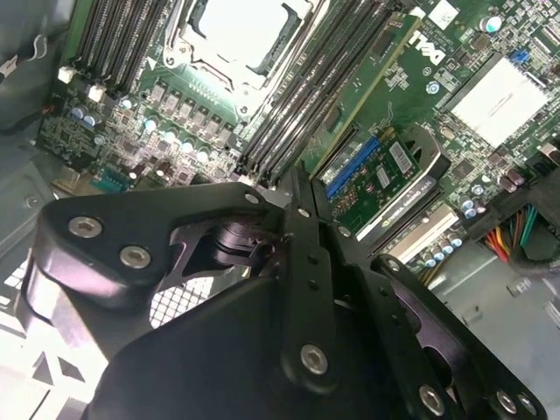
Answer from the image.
Measured from the camera, the closer of the spot at pixel (397, 211) and the spot at pixel (256, 274) is the spot at pixel (256, 274).
The distance from the spot at pixel (262, 338) to the spot at pixel (256, 274) is 0.042 m.
Of the two, the spot at pixel (540, 233) and the spot at pixel (262, 338), the one nearest the camera is the spot at pixel (262, 338).
The range from the camera to the spot at pixel (199, 220) is 0.096 m.
The range from the camera to the spot at pixel (243, 350) is 0.068 m.
The scene depth at the spot at pixel (313, 74) is 0.222 m.
